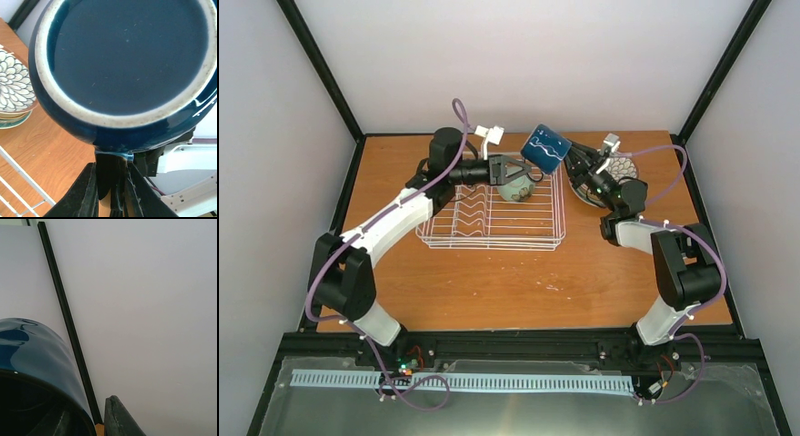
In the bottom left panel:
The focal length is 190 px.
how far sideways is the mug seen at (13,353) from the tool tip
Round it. 3 cm to the left or so.
